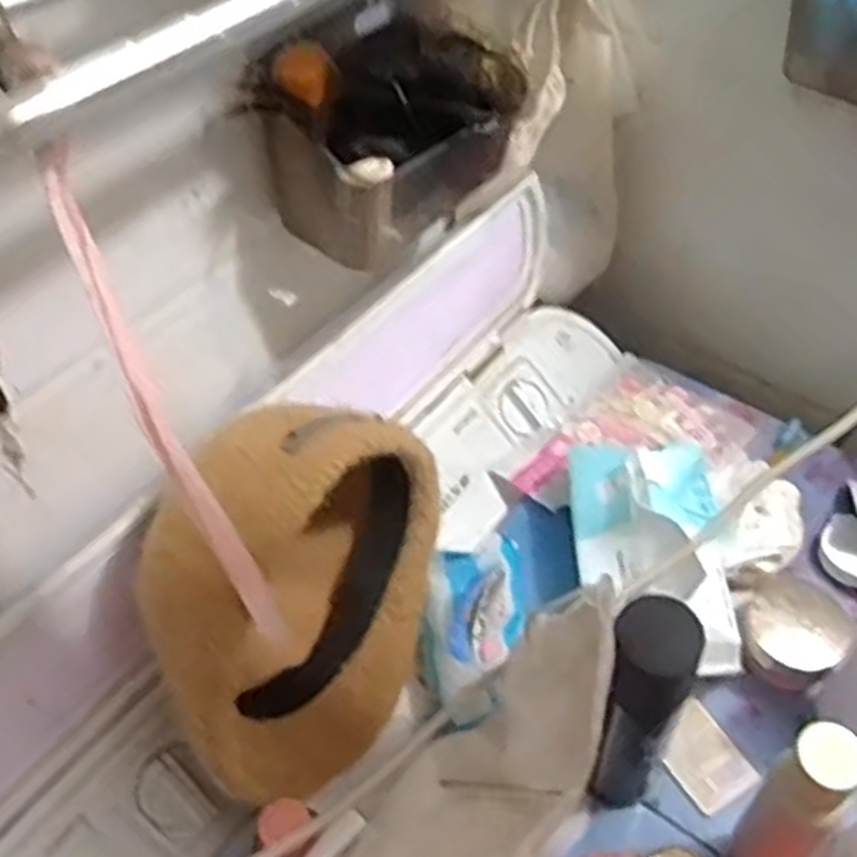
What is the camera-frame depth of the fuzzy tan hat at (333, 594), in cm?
62.2
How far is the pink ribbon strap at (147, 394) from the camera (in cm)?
44.8
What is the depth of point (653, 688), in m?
0.566
